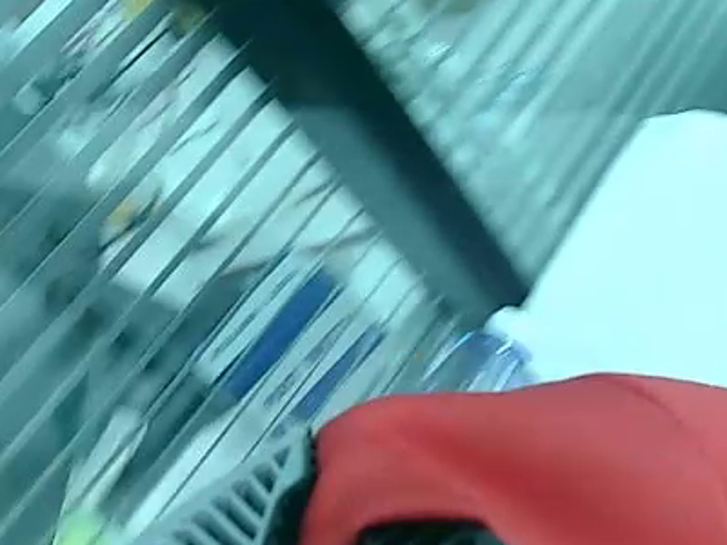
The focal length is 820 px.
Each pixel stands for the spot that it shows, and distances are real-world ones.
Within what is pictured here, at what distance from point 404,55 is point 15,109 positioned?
21.2 cm

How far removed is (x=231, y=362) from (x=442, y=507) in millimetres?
422

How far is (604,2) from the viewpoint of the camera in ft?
1.91

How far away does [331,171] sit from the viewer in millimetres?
500

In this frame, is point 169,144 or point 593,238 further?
point 593,238

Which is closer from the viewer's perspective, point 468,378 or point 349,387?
point 468,378

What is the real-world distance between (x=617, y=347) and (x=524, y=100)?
169 mm

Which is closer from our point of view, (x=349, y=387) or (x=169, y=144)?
(x=169, y=144)

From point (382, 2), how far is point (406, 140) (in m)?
0.08

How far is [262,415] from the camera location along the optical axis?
543mm

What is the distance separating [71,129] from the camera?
42.9cm

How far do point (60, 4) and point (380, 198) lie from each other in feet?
0.65

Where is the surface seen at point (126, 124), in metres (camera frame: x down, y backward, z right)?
(-0.079, -0.445, -0.127)

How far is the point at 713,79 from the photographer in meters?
0.65

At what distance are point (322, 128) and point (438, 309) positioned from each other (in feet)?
0.51

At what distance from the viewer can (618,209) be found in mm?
553

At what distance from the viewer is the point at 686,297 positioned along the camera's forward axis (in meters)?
0.48

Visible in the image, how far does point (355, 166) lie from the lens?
0.48 m

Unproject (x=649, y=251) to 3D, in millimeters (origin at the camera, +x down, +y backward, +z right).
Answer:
(-13, -514, 179)

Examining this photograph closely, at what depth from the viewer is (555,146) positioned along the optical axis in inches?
21.77

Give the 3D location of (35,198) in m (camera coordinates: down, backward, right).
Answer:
(-0.037, -0.422, -0.167)
